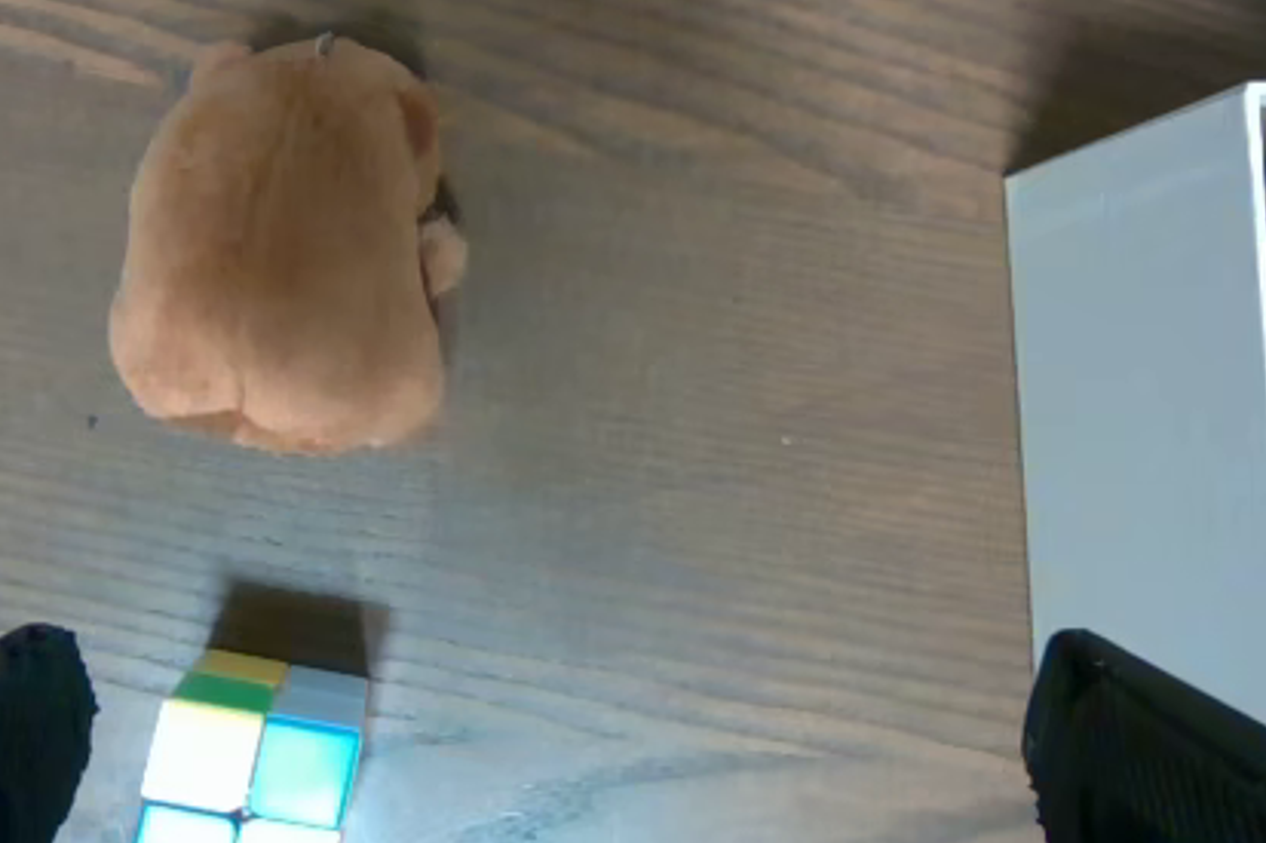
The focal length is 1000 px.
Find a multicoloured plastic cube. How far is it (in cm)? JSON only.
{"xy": [252, 755], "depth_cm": 25.2}
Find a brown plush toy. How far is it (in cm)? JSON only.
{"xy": [295, 262], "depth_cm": 22.7}
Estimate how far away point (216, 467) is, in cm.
30.1
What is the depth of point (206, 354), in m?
0.230
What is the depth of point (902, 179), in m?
0.335
